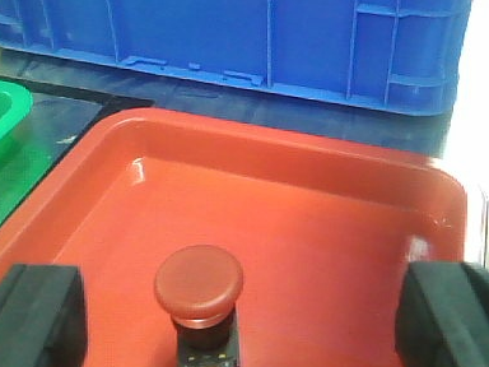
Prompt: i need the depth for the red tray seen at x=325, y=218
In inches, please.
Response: About 15.6 inches

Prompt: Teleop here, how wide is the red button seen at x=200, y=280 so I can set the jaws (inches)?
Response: About 1.4 inches

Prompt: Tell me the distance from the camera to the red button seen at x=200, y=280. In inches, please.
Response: About 10.4 inches

